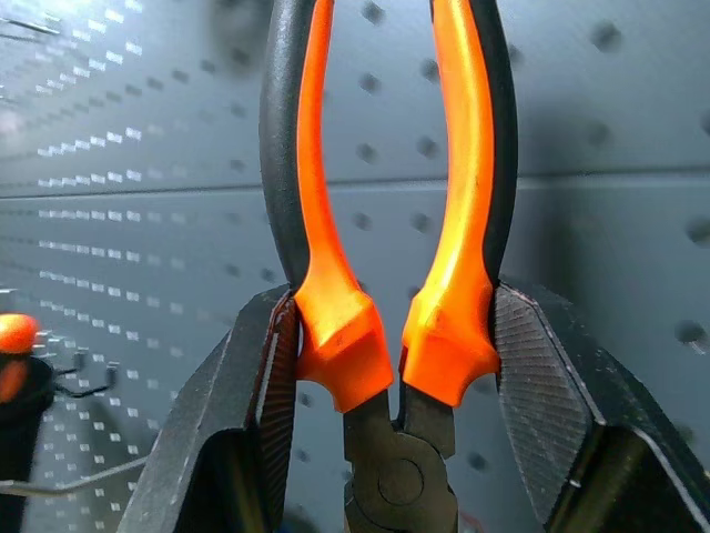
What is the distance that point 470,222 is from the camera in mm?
85

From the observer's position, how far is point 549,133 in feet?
0.413

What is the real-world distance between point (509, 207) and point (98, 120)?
0.295 metres

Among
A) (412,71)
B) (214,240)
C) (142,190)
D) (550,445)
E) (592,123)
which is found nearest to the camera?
(550,445)

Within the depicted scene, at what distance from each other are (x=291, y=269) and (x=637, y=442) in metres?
0.061

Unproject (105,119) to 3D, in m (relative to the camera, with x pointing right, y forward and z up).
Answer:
(-0.158, 0.282, 0.093)

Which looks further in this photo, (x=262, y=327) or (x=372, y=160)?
(x=372, y=160)

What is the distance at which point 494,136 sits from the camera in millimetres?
84

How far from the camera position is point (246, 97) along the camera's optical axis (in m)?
0.201

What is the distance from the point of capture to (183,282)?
24.0 cm

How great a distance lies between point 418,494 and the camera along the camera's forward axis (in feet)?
0.281

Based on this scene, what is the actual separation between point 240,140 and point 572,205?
0.147 m

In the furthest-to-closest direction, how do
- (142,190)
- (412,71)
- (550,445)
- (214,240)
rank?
(142,190), (214,240), (412,71), (550,445)

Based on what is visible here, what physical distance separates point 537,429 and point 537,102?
9.6 cm

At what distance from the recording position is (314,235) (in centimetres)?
8.4

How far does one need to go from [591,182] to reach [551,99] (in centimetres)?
2.7

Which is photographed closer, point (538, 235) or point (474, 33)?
point (474, 33)

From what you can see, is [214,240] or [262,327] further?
[214,240]

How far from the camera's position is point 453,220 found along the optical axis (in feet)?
0.287

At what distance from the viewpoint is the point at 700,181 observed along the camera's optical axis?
0.107 meters

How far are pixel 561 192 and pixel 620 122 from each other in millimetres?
23

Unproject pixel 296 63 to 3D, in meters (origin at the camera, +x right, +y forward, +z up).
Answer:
(-0.010, 0.082, 0.037)

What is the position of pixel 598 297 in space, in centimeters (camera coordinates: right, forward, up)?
(7.0, 12.2, -1.0)
